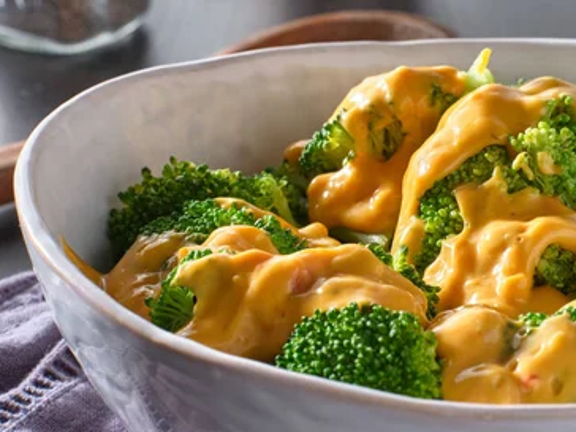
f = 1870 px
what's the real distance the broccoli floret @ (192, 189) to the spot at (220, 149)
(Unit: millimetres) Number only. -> 36
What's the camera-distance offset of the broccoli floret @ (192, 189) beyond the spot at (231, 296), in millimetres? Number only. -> 63
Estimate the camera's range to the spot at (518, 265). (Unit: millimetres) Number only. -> 390
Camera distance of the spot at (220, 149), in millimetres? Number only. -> 471
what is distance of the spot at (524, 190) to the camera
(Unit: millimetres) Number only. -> 407
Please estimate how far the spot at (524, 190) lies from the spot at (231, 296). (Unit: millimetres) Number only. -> 73
